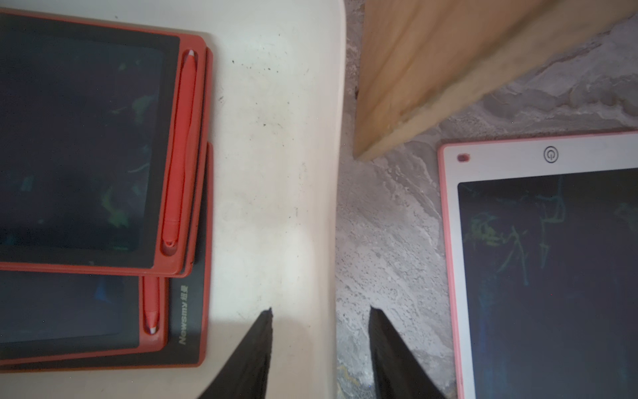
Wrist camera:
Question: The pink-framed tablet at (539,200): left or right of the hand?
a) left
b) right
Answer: b

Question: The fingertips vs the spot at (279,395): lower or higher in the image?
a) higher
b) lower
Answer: a

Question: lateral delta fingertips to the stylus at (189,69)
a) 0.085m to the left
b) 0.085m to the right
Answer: a

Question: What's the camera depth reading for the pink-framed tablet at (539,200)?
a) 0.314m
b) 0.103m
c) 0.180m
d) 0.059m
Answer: c

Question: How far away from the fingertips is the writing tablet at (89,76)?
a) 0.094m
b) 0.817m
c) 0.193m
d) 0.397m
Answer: c

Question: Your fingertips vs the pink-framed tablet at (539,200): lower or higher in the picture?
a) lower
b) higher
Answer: a

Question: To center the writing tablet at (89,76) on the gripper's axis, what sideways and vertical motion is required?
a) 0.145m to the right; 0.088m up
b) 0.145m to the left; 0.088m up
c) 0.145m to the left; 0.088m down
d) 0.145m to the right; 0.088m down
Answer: b

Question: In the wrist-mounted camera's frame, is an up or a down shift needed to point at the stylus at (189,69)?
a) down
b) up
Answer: b

